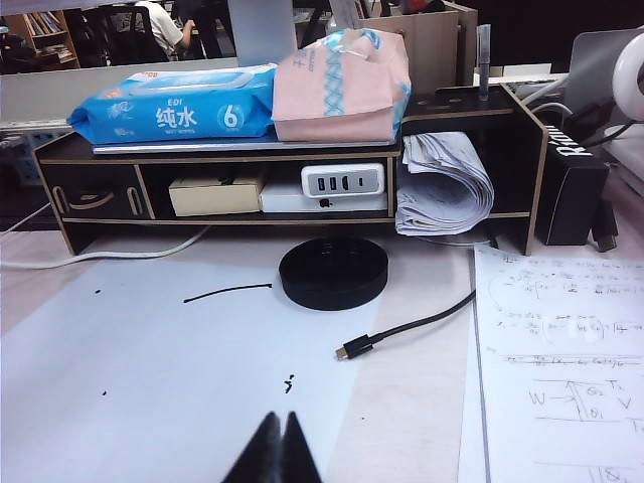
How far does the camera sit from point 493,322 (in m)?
0.35

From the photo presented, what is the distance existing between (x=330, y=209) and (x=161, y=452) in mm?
261

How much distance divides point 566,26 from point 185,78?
0.77 meters

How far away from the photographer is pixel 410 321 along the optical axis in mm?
367

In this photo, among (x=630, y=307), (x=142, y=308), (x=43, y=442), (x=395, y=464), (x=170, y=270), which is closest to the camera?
(x=395, y=464)

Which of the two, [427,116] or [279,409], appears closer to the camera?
[279,409]

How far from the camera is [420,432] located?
275 millimetres

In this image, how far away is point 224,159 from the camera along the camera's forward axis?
42.7 centimetres

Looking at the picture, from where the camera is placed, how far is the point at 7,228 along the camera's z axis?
581mm

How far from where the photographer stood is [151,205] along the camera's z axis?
46.5 centimetres

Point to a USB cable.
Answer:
(403, 330)

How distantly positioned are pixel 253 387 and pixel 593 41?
0.58 metres

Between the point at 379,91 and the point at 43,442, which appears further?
the point at 379,91

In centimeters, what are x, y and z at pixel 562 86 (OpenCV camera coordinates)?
(32.8, -21.5, 64.1)

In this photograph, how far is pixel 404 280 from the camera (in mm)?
418

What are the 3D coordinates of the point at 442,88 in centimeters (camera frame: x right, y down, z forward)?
(15.2, -20.2, 61.1)

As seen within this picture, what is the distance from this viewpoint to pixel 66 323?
0.40m

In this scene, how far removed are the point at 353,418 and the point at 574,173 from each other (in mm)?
295

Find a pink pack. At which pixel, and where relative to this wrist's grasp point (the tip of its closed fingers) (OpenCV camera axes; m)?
(342, 86), offset (0.022, -0.171, 0.303)

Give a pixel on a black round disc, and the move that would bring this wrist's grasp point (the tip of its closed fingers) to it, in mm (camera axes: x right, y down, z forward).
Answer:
(333, 273), offset (14, -7, 321)
